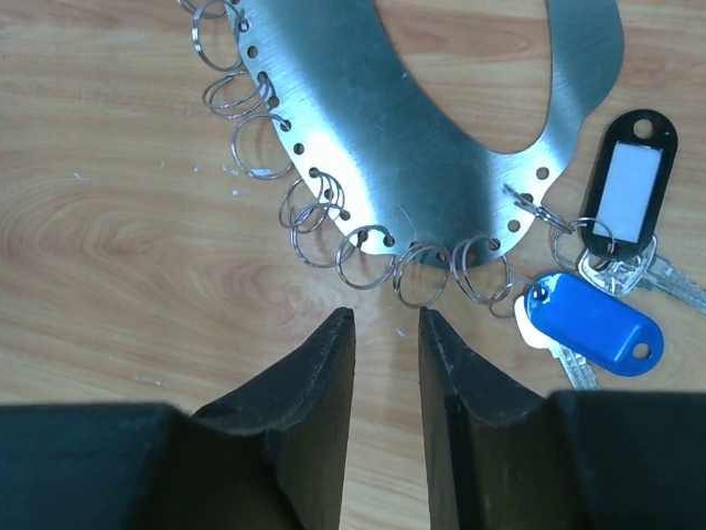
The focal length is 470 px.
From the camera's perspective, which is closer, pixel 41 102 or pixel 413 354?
pixel 413 354

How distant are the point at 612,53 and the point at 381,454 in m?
0.162

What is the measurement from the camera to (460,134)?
0.515ft

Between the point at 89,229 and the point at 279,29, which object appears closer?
the point at 279,29

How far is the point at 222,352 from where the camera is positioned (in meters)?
0.194

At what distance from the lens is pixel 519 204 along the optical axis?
0.509ft

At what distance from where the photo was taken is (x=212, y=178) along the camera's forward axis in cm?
18.4

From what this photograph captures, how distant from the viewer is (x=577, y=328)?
153 mm

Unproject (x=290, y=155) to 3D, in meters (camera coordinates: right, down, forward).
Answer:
(-0.022, -0.040, 0.173)

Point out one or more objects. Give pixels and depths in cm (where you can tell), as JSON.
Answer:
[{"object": "keyring", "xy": [366, 229]}, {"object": "black-tagged key", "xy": [630, 182], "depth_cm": 14.3}, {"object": "blue-tagged key", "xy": [591, 322], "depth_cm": 15.1}]

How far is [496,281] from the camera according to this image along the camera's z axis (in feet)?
0.531

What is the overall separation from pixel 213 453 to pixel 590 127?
0.490 feet

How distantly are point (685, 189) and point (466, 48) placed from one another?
8.4 cm

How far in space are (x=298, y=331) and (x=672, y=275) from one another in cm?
13.2

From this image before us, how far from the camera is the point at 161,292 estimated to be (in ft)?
0.646

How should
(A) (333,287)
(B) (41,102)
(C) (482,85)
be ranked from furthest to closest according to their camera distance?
(B) (41,102)
(A) (333,287)
(C) (482,85)

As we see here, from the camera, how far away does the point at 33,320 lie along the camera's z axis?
0.216m

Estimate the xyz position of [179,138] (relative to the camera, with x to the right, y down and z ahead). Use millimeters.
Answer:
(-66, -48, 185)
